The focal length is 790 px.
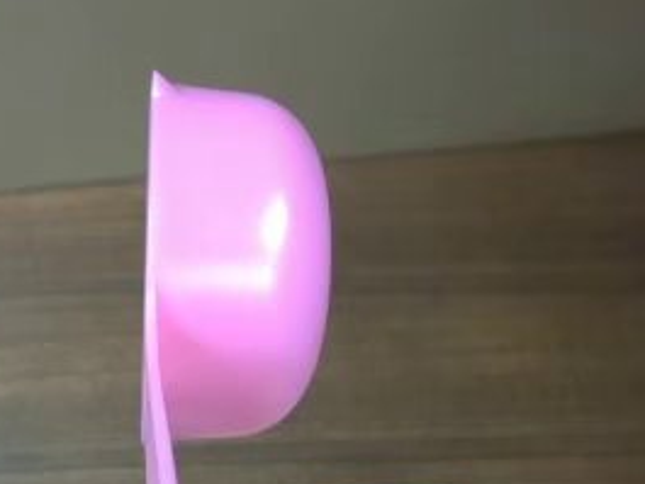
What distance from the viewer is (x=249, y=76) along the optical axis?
54.9 centimetres

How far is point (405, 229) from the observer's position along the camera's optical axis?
1.943 ft

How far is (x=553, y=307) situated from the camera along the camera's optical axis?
55.9cm

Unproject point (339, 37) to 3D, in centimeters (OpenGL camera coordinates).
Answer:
(0.8, 13.2, -53.8)

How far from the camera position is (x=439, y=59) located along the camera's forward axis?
0.57m

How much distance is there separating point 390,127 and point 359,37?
92 mm

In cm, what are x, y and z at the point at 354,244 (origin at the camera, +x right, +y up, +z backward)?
(2.0, -0.3, -58.2)

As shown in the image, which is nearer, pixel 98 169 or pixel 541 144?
pixel 98 169

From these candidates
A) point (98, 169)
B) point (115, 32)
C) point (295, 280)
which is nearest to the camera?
point (295, 280)

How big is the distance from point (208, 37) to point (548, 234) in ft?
0.91

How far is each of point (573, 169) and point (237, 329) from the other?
0.56 meters

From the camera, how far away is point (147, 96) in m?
0.55

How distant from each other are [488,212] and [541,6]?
143mm

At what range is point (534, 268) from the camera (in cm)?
57.8

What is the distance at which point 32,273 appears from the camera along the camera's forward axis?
0.55 meters

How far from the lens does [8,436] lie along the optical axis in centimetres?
47.0

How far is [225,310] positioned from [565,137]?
0.58 meters

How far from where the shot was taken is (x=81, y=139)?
56.5cm

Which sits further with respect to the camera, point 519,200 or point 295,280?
point 519,200

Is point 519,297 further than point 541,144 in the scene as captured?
No

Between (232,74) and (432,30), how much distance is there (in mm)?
133

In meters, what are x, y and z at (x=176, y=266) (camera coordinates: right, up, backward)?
(-0.021, -0.003, -0.111)

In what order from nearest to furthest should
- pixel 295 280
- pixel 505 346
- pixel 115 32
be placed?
pixel 295 280 → pixel 115 32 → pixel 505 346
